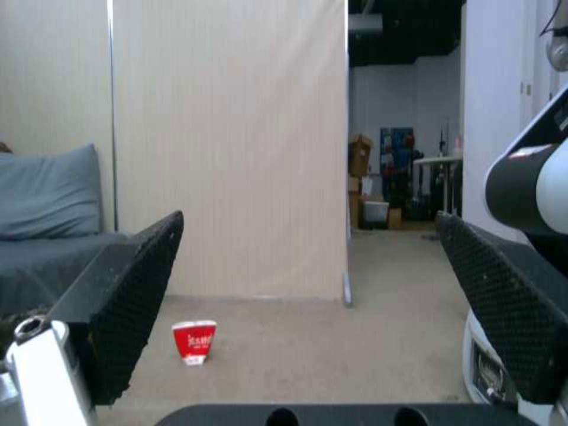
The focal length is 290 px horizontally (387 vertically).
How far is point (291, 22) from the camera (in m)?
1.554
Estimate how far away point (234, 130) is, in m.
1.612
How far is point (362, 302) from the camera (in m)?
1.573
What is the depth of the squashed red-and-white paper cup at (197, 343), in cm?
100.3
